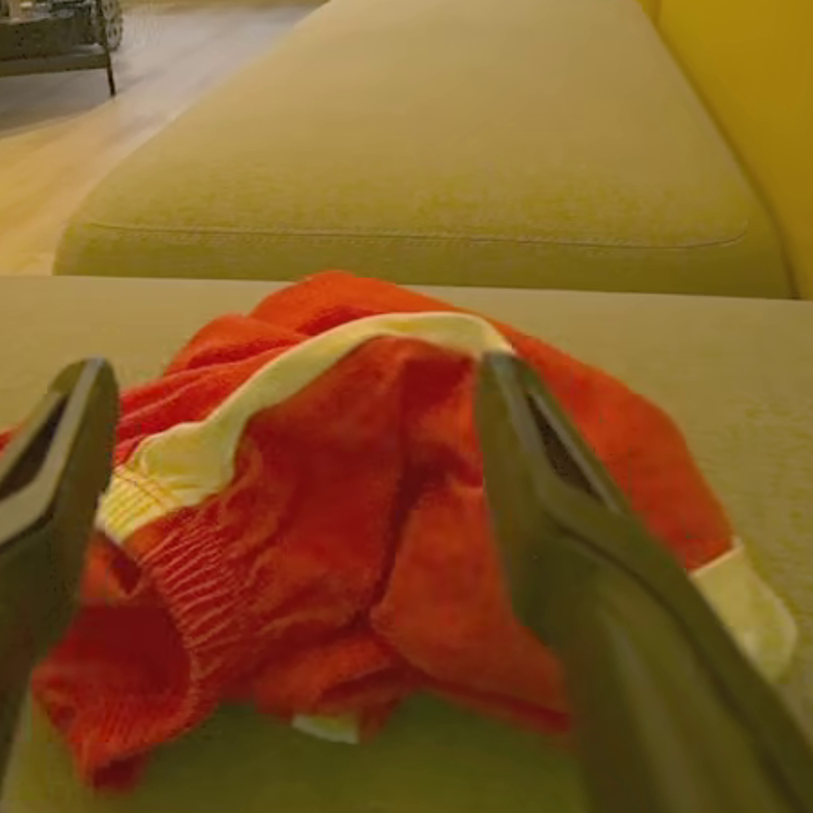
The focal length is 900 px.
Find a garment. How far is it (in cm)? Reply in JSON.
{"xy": [291, 590], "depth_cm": 20.5}
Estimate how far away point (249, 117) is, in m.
0.871
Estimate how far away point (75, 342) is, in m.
0.442
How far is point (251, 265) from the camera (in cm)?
69.2
